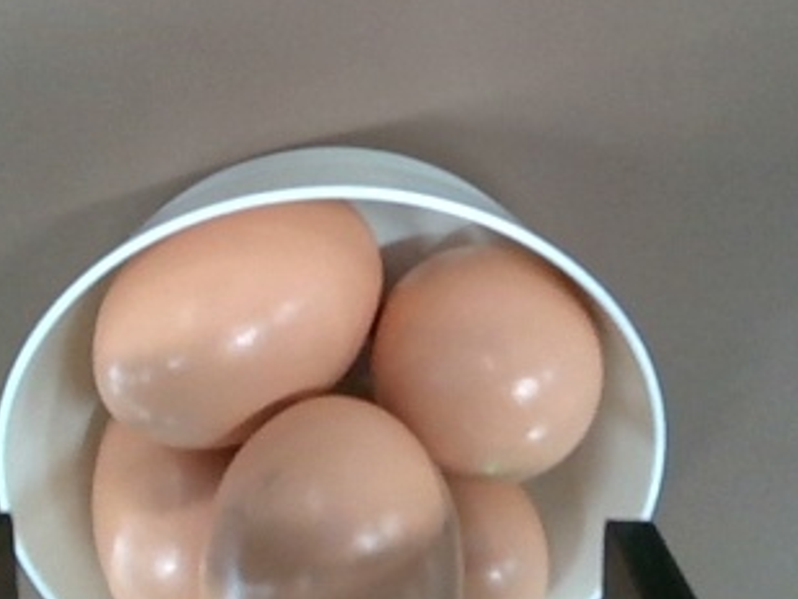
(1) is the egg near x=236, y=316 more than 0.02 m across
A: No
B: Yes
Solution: B
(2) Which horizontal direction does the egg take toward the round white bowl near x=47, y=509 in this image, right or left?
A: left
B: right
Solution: A
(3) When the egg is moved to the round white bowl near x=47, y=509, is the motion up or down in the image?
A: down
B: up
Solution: A
